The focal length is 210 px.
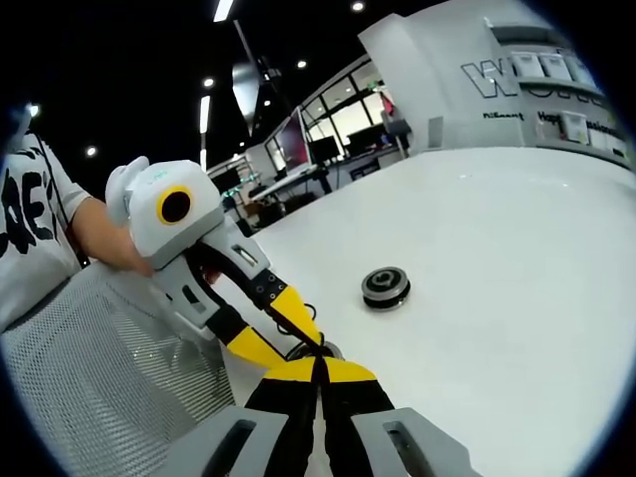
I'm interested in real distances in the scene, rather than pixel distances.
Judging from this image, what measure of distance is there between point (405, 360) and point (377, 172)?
0.825 m

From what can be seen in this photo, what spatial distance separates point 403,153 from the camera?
2162mm

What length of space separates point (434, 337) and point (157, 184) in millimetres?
212

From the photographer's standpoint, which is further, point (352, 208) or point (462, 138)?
point (462, 138)

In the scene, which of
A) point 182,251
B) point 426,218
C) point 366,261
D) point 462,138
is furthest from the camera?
point 462,138

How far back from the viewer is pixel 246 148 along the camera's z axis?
4.660 metres

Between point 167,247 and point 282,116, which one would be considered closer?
point 167,247

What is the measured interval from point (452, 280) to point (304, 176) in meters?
0.674

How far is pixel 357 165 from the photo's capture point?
204.5 centimetres

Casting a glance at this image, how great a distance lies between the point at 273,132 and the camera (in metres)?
4.550

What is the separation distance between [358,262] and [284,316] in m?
0.145

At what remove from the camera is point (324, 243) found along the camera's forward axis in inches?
13.80

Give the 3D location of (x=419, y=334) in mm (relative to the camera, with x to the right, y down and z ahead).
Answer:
(74, 69, 130)

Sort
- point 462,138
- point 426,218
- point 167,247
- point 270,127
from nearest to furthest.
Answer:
point 167,247 → point 426,218 → point 462,138 → point 270,127

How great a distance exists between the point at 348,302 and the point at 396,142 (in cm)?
246.5

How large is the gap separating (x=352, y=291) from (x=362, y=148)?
2.462 m

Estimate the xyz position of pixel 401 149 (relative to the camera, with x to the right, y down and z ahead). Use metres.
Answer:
(0.952, -1.039, 2.153)

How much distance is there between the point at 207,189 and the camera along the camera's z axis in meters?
0.136

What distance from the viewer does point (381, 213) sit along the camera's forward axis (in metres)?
0.378

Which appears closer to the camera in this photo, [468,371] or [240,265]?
[468,371]

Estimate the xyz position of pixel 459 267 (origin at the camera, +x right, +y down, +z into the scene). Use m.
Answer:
(0.137, 0.026, 0.171)

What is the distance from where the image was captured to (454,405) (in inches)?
2.79

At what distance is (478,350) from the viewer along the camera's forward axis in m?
0.093
